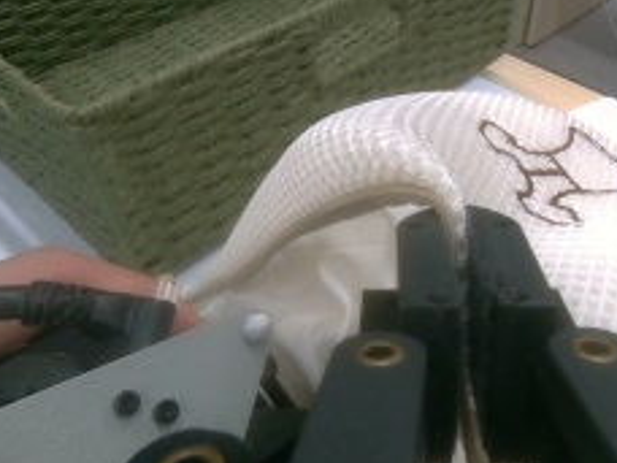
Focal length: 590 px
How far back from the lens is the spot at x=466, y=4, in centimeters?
42.5cm
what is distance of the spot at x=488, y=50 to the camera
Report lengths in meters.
0.480m
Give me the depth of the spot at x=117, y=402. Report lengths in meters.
0.106m
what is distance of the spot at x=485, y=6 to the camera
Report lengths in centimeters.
44.5cm
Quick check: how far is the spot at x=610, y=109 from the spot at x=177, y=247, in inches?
13.4in
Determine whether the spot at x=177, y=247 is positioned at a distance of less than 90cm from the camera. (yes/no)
yes
